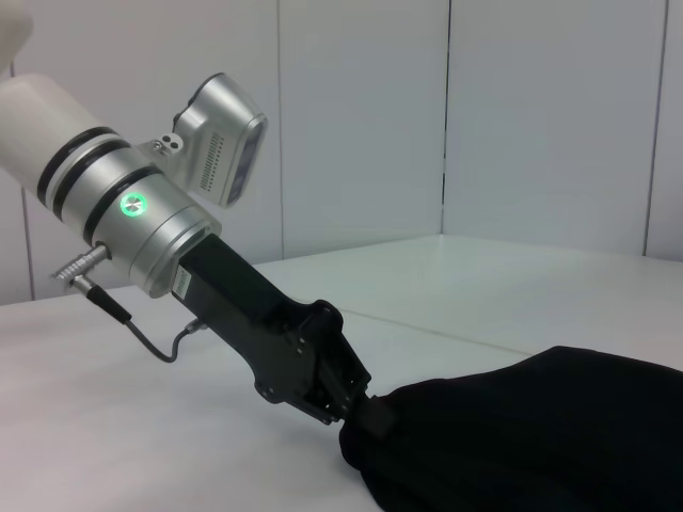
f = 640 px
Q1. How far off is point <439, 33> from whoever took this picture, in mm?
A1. The camera is 1268 mm from point <439, 33>.

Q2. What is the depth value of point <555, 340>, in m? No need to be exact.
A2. Somewhere near 0.60 m.

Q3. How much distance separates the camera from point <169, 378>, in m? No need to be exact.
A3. 0.51 m.

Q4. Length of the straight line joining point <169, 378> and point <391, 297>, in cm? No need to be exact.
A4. Somewhere around 34 cm.

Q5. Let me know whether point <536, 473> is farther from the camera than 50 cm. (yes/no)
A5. no

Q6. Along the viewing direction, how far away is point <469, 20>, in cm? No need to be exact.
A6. Estimated at 124 cm.

